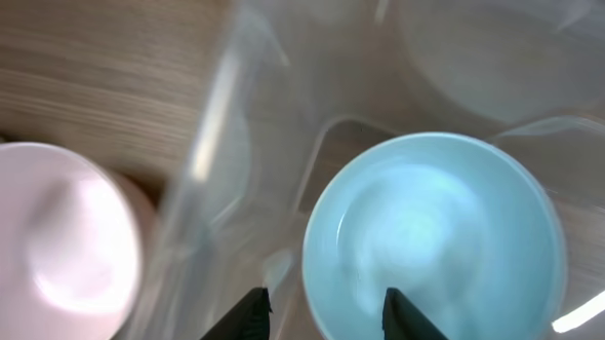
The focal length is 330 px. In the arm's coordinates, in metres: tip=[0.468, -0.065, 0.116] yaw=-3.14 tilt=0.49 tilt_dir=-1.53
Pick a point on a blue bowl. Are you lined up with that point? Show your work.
Blue bowl: at (434, 225)
Where the gripper would land: (329, 251)
Gap right in the picture: about 0.060 m
Gap up in the picture: about 0.014 m
Picture right, in the arm's axes = (cos(yaw), sin(yaw)) = (cos(-3.14), sin(-3.14)) = (-1.000, -0.002)
Picture up, in the arm's axes = (-sin(yaw), cos(yaw)) = (0.002, -1.000)
Move = gap right * picture right + gap up * picture up = 0.060 * (-1.000, -0.002) + 0.014 * (0.002, -1.000) = (-0.060, -0.014) m
New position = tip + move = (0.468, -0.065) + (-0.060, -0.014) = (0.408, -0.079) m
Length of the move = sqrt((-0.060)^2 + (-0.014)^2) = 0.062 m
Lined up (within 0.02 m)? 0.062 >= 0.02, so no
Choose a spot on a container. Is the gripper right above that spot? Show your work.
Container: at (525, 75)
Where the gripper would land: (329, 251)
Gap right in the picture: about 0.125 m
Gap up in the picture: about 0.109 m
Picture right, in the arm's axes = (cos(yaw), sin(yaw)) = (cos(-3.14), sin(-3.14)) = (-1.000, -0.002)
Picture up, in the arm's axes = (-sin(yaw), cos(yaw)) = (0.002, -1.000)
Move = gap right * picture right + gap up * picture up = 0.125 * (-1.000, -0.002) + 0.109 * (0.002, -1.000) = (-0.125, -0.109) m
New position = tip + move = (0.468, -0.065) + (-0.125, -0.109) = (0.343, -0.174) m
Length of the move = sqrt((-0.125)^2 + (-0.109)^2) = 0.166 m
Lined up (within 0.02 m)? 0.166 >= 0.02, so no
